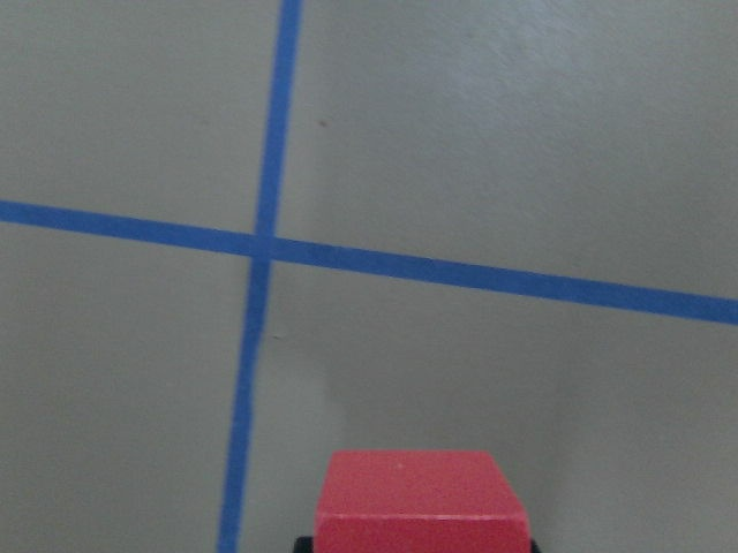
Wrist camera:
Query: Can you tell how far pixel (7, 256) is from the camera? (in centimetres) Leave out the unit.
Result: 27.8
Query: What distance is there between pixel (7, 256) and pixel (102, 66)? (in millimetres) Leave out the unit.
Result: 111
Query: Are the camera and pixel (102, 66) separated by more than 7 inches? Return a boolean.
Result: true
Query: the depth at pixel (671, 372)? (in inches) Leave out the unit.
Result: 9.7
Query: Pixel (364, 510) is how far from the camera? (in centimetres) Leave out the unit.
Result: 12.7
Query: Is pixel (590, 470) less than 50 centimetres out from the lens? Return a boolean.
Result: true
